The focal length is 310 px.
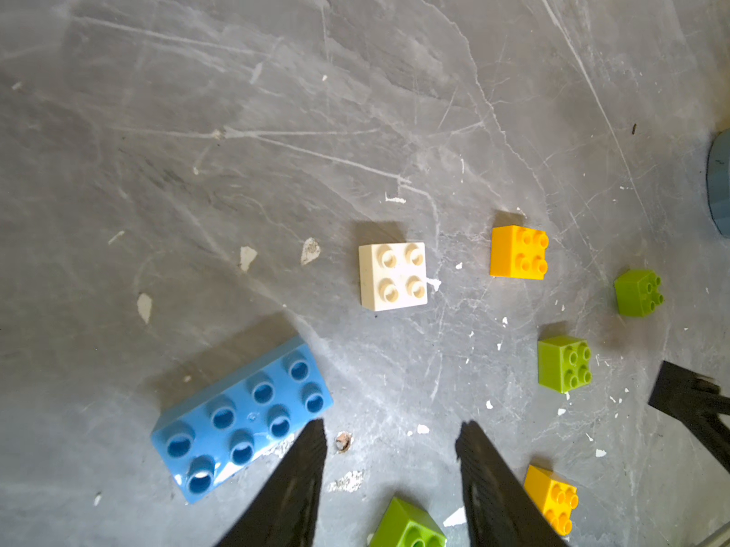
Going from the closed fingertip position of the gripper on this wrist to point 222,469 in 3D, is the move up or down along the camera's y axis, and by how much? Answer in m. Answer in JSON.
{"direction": "down", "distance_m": 0.025}

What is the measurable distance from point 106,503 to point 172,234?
0.104 meters

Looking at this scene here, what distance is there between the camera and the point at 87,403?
0.420 feet

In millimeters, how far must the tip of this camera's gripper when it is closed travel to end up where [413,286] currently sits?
76

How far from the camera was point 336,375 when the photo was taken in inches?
6.52

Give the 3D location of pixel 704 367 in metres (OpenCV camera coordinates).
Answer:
(0.406, 0.106, 0.337)

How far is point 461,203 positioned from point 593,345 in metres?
0.178

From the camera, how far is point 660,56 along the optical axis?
290 mm

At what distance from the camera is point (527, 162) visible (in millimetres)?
217

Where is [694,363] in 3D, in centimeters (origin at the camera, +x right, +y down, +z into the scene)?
(38.0, 9.8, 32.6)

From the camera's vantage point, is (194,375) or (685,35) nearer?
(194,375)

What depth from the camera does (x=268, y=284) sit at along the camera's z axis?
0.497 feet

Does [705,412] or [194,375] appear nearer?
[194,375]

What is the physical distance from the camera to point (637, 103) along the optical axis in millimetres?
274

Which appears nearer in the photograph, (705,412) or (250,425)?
(250,425)

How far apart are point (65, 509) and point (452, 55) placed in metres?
0.282

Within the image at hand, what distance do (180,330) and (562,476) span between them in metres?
0.290

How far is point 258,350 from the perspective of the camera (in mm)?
151

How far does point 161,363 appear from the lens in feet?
0.448

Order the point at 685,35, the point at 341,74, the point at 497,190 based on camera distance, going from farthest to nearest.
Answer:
the point at 685,35 → the point at 497,190 → the point at 341,74

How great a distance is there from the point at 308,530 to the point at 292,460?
0.070 ft

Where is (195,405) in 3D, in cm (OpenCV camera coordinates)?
(-6.7, 4.9, 12.8)

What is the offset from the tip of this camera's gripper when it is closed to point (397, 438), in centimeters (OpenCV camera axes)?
(1.2, 4.2, 8.5)

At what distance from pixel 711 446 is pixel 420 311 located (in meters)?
0.187

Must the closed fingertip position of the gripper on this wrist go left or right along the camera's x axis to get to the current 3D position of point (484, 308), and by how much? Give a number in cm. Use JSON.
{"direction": "right", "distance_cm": 7.5}

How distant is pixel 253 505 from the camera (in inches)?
2.60

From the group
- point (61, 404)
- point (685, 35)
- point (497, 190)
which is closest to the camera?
point (61, 404)
